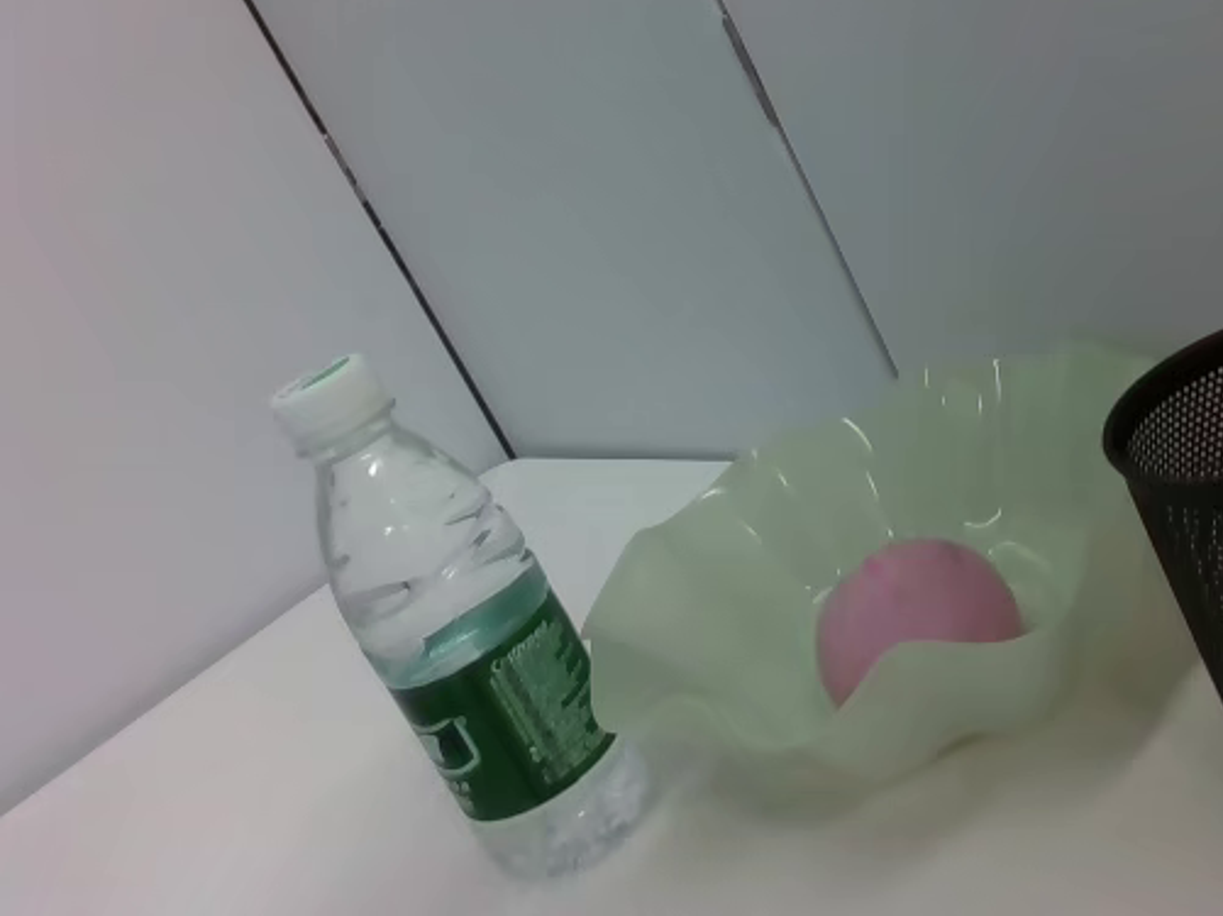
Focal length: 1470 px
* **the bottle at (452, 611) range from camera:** 45.2 centimetres
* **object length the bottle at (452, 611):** 17.9 centimetres
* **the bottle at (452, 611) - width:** 5.7 centimetres
